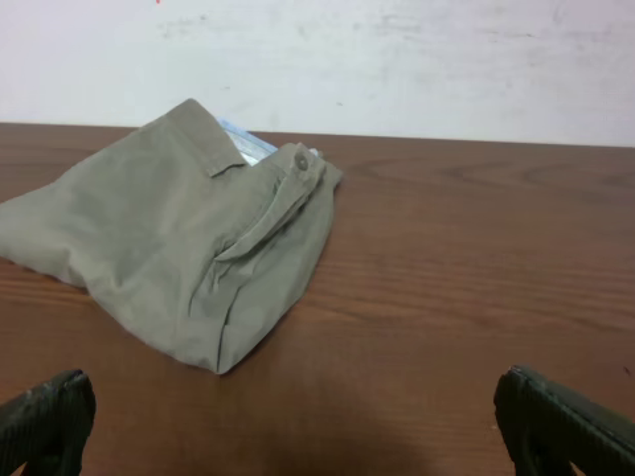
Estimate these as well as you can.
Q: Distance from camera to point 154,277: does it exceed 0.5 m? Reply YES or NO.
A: NO.
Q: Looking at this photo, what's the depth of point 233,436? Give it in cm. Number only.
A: 24.7
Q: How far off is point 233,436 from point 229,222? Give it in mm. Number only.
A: 153
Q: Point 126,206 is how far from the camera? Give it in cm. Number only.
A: 36.7
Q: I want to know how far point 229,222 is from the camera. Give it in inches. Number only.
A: 12.9
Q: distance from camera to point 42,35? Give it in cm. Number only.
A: 52.5
